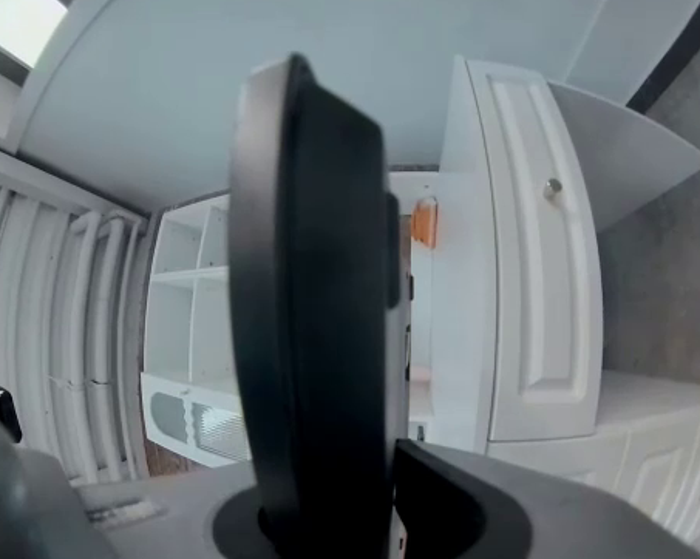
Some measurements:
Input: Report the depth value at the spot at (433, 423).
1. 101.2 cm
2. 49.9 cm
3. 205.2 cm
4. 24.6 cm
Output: 2. 49.9 cm
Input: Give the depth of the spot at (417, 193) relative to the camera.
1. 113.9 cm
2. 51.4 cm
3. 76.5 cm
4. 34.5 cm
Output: 3. 76.5 cm
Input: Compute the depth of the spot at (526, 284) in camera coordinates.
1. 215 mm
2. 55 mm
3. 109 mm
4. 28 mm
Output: 1. 215 mm
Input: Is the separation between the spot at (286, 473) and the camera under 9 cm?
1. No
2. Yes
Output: 2. Yes
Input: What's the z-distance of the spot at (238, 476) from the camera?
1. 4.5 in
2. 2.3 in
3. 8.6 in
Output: 2. 2.3 in
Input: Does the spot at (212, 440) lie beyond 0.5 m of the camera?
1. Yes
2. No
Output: 1. Yes
